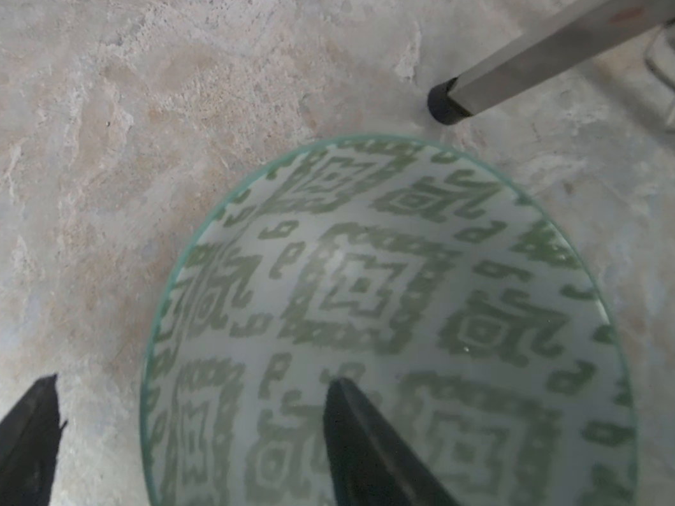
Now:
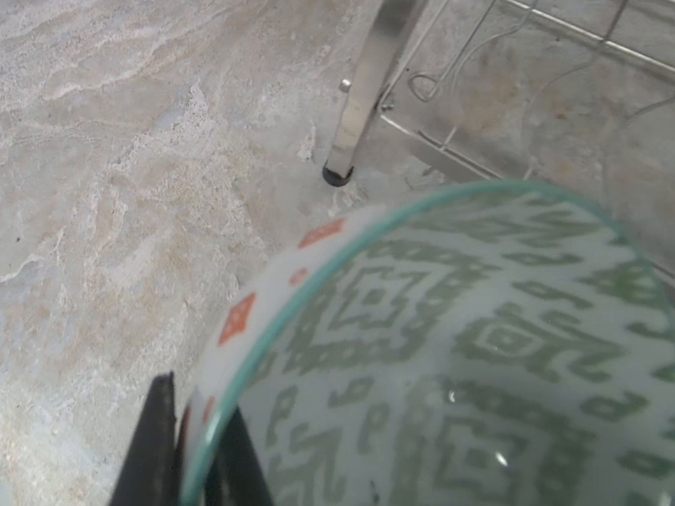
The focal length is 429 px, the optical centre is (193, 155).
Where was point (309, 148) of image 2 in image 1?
[411, 63]
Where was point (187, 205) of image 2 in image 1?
[231, 127]
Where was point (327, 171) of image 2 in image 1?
[444, 101]
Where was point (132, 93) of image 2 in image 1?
out of view
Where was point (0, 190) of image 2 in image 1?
out of view
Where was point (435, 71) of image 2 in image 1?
out of view
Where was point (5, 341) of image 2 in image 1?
out of view
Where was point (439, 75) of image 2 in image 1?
out of view
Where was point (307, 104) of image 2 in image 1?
out of view
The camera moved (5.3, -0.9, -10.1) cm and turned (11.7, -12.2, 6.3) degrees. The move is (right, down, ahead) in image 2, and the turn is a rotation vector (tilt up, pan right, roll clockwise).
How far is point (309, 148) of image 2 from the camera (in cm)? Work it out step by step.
Match in image 1: (411, 63)
Lens distortion: small
Without the rotation = (411, 63) rotated by (-11.7, 12.2, -6.3) degrees = (524, 114)
Shift in x = 524 - 309 = 215 px
Pixels from centre = 524 - 193 = 331 px
Depth = (focal length · move right - pixels from centre · move ahead) / shift = (429 · 5.3 - 331 · (-10.1)) / 215 = (2273.7 - (-3343.1)) / 215 = 5616.8 / 215 = 26.1 cm
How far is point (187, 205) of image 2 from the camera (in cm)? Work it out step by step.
Match in image 1: (231, 127)
Lens distortion: small
Without the rotation = (231, 127) rotated by (-11.7, 12.2, -6.3) degrees = (328, 206)
Shift in x = 328 - 187 = 141 px
Pixels from centre = 328 - 193 = 135 px
Depth = (focal length · move right - pixels from centre · move ahead) / shift = (429 · 5.3 - 135 · (-10.1)) / 141 = (2273.7 - (-1363.5)) / 141 = 3637.2 / 141 = 25.8 cm
